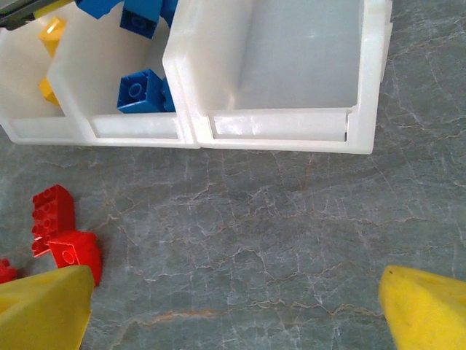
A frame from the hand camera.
If the gripper pushed the yellow lego at (51,34) sideways away from itself, which way would the yellow lego at (51,34) slide, right or left, from the camera's view? left
To line up the gripper with the yellow lego at (51,34), which way, right or left, should the gripper be moved in the camera's view? left
If the photo were mistakenly rotated 180 degrees and then flipped top-to-bottom, which side of centre would the red lego at (54,204) be on, left or right? right
